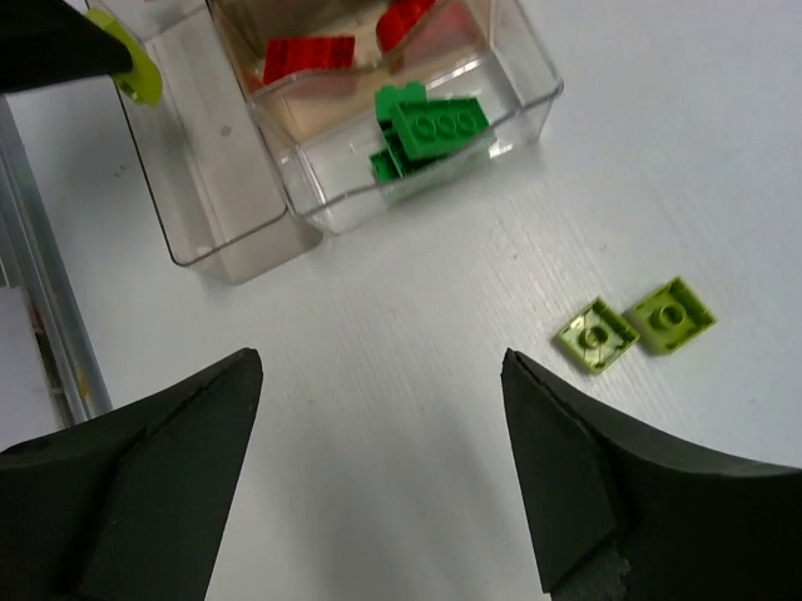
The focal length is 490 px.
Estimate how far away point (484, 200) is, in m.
0.317
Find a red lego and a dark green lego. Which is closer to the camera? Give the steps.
Red lego: at (288, 55), depth ≈ 33.3 cm
Dark green lego: at (435, 128), depth ≈ 27.7 cm
Depths: 27.7 < 33.3
Answer: dark green lego
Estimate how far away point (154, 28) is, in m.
0.380
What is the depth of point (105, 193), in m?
0.372
